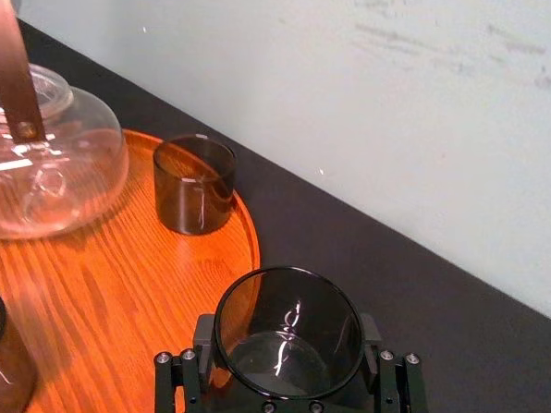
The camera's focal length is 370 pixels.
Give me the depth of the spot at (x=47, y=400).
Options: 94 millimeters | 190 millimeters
190 millimeters
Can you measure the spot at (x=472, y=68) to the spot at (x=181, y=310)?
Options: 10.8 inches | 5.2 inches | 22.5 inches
10.8 inches
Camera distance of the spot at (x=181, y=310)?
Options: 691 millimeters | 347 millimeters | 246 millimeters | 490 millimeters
246 millimeters
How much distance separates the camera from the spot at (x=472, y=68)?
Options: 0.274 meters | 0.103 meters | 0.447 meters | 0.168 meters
0.274 meters
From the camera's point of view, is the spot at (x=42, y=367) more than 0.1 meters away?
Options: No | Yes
Yes
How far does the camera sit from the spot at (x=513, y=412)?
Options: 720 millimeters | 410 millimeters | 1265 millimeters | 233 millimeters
233 millimeters
